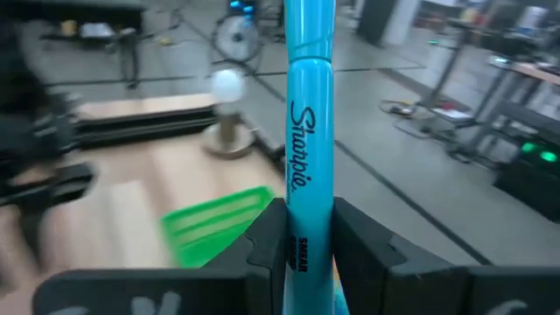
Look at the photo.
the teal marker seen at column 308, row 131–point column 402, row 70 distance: 5.01 m
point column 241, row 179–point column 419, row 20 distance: 5.41 m
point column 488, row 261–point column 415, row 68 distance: 3.77 m
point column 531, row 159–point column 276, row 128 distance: 1.93 m
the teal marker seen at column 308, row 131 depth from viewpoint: 0.09 m
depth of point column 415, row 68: 4.59 m
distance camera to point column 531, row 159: 2.09 m
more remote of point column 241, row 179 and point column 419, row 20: Point column 419, row 20
